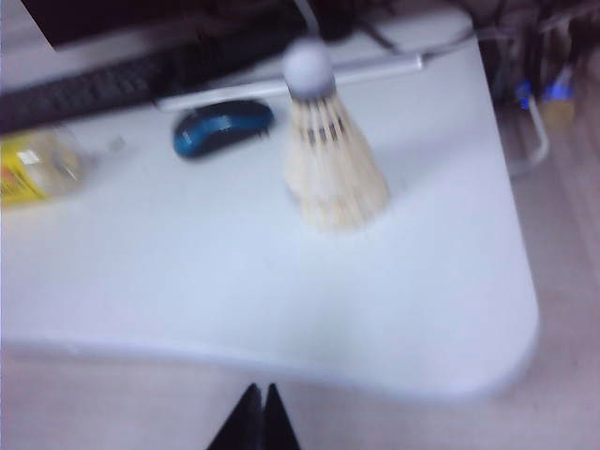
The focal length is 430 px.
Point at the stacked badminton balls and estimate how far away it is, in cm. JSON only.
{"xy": [328, 159], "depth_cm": 24.7}
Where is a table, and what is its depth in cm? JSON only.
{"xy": [282, 292], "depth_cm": 25.1}
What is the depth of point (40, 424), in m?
0.30
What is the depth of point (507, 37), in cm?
41.2
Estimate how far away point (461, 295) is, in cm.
21.6
